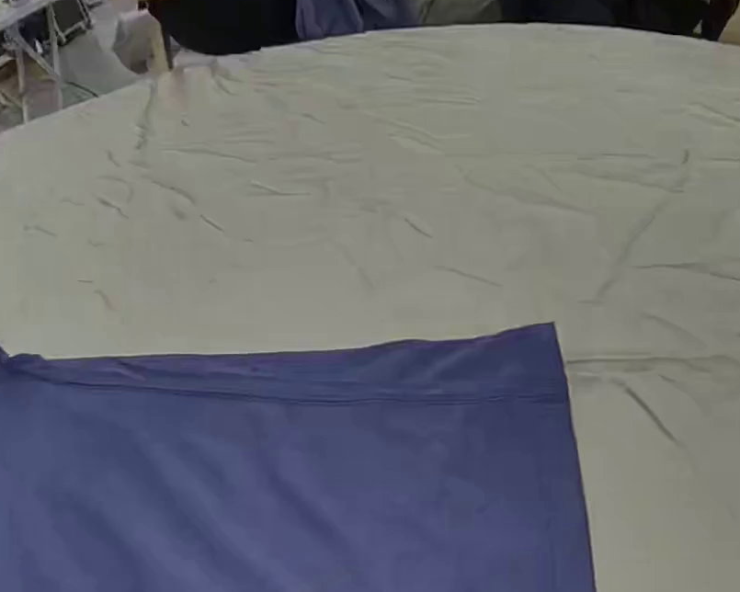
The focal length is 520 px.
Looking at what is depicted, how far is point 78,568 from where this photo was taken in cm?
21.2

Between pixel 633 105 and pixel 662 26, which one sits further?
pixel 662 26

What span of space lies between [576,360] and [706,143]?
0.35 m

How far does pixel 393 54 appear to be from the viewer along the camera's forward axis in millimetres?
721

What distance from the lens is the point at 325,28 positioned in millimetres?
888

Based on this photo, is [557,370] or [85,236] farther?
[85,236]

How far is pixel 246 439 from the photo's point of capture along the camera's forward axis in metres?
0.27

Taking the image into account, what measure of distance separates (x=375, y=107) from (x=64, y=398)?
44.3 cm

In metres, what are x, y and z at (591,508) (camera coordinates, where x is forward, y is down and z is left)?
(0.218, 0.094, -0.107)

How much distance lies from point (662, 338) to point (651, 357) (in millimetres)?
18

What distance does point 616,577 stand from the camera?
0.630ft

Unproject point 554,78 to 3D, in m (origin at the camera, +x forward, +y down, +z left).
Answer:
(0.601, -0.274, -0.232)

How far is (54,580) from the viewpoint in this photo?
0.679 ft

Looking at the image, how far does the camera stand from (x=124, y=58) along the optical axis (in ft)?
6.02

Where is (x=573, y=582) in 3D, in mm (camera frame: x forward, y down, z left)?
(193, 119, -93)

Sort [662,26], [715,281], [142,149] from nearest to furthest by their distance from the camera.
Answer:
[715,281] → [142,149] → [662,26]

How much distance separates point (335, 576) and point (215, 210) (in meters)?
0.34

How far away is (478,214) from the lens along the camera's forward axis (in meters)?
0.39

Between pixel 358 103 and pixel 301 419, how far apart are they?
431 mm

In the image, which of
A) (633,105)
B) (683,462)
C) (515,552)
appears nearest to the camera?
(515,552)

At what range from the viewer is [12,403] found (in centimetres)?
30.1

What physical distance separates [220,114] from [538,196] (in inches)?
16.62

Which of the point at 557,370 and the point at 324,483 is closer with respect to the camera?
the point at 324,483
